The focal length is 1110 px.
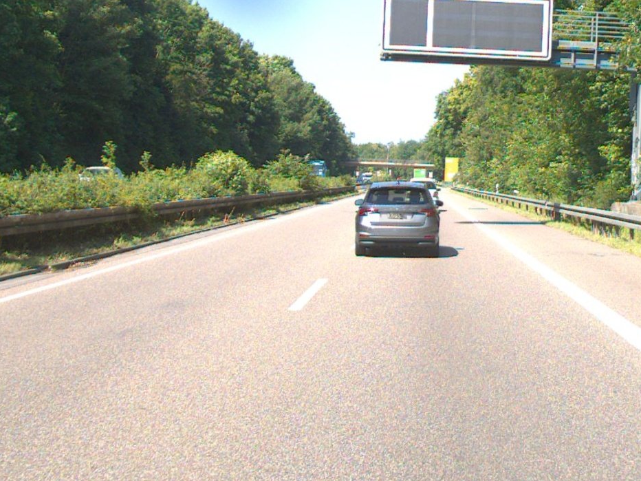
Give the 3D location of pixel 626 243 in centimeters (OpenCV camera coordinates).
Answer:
(715, 8, 2552)

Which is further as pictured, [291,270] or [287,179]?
[287,179]

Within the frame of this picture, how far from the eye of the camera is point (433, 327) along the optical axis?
11.4m

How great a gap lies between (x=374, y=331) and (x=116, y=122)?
233 ft

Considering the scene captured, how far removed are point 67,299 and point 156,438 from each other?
780cm

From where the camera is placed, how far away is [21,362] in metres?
9.44

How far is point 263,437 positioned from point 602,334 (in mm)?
5180

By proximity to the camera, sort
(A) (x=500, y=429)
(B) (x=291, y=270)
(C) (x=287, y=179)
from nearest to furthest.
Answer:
(A) (x=500, y=429) < (B) (x=291, y=270) < (C) (x=287, y=179)

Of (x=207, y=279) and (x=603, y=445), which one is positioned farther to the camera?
(x=207, y=279)

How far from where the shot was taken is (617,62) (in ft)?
117

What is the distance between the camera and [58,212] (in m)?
20.9

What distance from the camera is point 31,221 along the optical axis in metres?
19.8

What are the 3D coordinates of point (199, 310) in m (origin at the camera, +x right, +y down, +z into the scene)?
(-1.36, 0.76, 12.98)

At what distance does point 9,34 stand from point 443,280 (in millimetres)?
51600

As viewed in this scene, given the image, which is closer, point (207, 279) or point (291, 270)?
point (207, 279)

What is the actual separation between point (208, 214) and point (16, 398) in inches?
1175

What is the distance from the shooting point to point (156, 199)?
27.8 m

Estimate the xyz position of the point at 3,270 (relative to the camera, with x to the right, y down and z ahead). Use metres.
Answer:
(-4.66, 0.41, 17.17)

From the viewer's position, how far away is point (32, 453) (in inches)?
255

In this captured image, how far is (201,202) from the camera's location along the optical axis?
34.7 metres

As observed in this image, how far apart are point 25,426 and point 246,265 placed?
1244cm

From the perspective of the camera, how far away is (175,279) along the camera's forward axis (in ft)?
55.1

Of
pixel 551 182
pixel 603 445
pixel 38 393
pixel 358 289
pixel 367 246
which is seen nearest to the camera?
pixel 603 445
